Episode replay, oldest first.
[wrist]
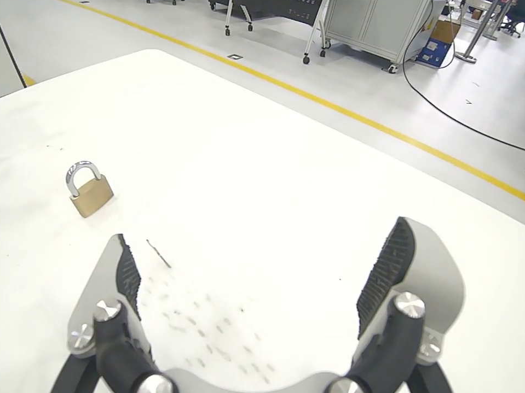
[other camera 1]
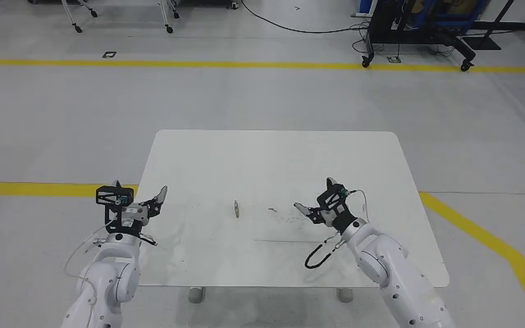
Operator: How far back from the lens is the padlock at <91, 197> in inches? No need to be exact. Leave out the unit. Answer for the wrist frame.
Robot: 12
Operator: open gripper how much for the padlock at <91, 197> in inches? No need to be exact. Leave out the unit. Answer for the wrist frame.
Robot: 2
